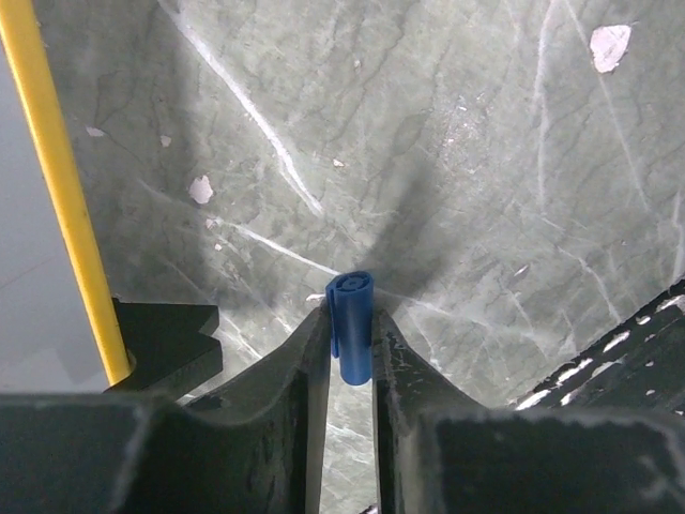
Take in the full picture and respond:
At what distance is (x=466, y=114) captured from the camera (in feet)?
0.366

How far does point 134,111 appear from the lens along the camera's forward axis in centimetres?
11.8

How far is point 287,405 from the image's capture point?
0.242 feet

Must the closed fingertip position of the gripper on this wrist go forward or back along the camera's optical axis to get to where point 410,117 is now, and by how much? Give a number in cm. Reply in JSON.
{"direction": "back", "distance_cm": 3.6}

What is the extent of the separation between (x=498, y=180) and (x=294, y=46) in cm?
6.1

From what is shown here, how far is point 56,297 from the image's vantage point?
0.349ft

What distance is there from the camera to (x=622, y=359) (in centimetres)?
15.5

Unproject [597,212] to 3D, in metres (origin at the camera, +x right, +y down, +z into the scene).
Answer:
(0.071, -0.012, 0.124)

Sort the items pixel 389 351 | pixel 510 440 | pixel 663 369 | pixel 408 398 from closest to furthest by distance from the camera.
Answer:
pixel 510 440 → pixel 408 398 → pixel 389 351 → pixel 663 369

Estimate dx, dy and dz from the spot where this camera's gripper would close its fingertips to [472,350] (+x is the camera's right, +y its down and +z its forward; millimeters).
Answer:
(41, 14, 8)

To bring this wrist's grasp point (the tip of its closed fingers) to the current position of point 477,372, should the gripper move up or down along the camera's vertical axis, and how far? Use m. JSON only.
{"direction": "down", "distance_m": 0.023}

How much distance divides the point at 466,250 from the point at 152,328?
0.093 meters

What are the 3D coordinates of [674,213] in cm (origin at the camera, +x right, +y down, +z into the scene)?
(9.3, -1.2, 12.2)

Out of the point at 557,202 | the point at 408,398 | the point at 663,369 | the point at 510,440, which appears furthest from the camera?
the point at 663,369

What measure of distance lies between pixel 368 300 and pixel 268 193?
41mm

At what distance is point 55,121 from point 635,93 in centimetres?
12.6

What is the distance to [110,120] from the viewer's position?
11.9cm

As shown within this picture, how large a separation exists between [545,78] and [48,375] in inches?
5.39

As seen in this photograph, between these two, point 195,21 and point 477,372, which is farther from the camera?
point 477,372

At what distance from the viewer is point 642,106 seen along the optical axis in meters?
0.107

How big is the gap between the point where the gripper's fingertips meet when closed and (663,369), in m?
0.114

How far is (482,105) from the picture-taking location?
0.361 ft

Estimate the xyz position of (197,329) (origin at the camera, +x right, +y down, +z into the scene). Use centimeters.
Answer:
(-4.1, 2.1, 13.6)

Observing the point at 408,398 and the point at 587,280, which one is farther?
the point at 587,280

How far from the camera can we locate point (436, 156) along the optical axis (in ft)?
0.389

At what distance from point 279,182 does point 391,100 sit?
37 millimetres
